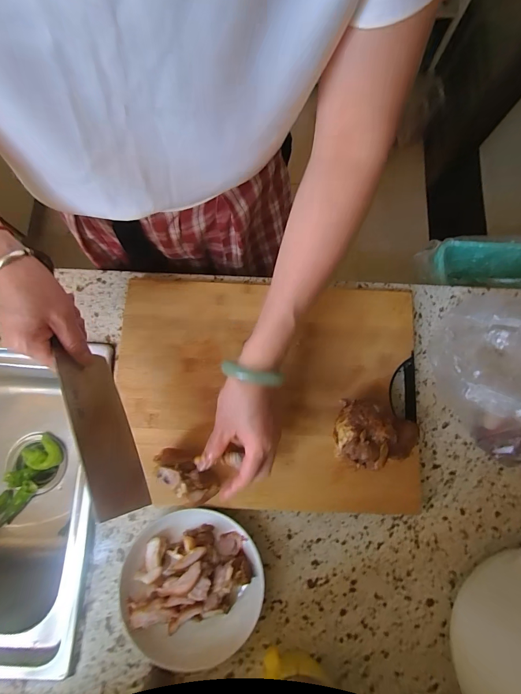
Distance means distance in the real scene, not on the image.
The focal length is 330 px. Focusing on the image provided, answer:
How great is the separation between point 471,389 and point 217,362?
0.316 metres

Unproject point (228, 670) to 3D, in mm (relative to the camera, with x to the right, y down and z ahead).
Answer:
(-38, 384, 388)

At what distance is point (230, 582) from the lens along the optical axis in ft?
1.235

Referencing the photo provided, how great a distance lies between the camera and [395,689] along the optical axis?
1.276ft

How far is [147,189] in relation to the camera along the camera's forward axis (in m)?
0.284

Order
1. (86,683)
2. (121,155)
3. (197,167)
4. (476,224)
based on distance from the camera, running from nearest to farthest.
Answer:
(121,155)
(197,167)
(86,683)
(476,224)

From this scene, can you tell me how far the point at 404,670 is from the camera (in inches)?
15.49

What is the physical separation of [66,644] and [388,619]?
1.272 ft

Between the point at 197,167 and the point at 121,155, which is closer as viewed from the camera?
the point at 121,155

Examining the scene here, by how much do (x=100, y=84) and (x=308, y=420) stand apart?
37.0cm

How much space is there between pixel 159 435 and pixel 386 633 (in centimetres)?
36.9

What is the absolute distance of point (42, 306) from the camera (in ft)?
0.983

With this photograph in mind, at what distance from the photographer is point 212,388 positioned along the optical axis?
0.425 m

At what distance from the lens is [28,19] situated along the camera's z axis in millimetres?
159

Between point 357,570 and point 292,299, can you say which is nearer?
point 292,299

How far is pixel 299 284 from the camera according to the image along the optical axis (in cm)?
30.7

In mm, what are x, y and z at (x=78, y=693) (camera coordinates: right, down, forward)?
(-211, 401, 378)

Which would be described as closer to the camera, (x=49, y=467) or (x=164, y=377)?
(x=164, y=377)

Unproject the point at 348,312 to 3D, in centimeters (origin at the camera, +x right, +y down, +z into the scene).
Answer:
(11.9, -4.7, 44.2)

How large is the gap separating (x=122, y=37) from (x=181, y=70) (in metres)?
0.033

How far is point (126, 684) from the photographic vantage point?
0.382 metres

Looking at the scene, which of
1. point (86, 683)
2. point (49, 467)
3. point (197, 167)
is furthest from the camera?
point (49, 467)

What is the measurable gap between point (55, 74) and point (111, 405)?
28.5 centimetres
